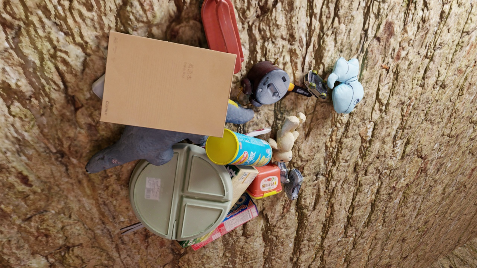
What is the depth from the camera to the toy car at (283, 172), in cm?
95.4
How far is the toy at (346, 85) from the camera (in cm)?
85.4
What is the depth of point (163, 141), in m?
0.62
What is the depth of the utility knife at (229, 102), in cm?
73.8
